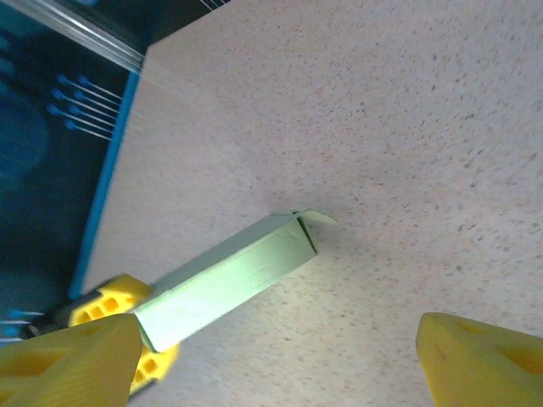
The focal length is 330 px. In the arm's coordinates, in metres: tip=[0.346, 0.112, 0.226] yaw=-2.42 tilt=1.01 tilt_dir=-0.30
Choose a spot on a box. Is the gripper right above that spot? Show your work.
Box: at (225, 279)
Where the gripper would land: (459, 327)
Gap right in the picture ≈ -0.131 m
Gap up in the picture ≈ 0.036 m
Picture right, in the arm's axes = (cos(yaw), sin(yaw)) = (cos(-2.42), sin(-2.42)) = (-0.751, -0.661)
Picture up, in the arm's axes = (-sin(yaw), cos(yaw)) = (0.661, -0.751)
Move = gap right * picture right + gap up * picture up = -0.131 * (-0.751, -0.661) + 0.036 * (0.661, -0.751) = (0.122, 0.060) m
Target = tip + move = (0.346, 0.112) + (0.122, 0.060) = (0.468, 0.172) m
Distance to move = sqrt(0.122^2 + 0.060^2) = 0.136 m
Lined up (within 0.02 m)? 0.136 >= 0.02, so no
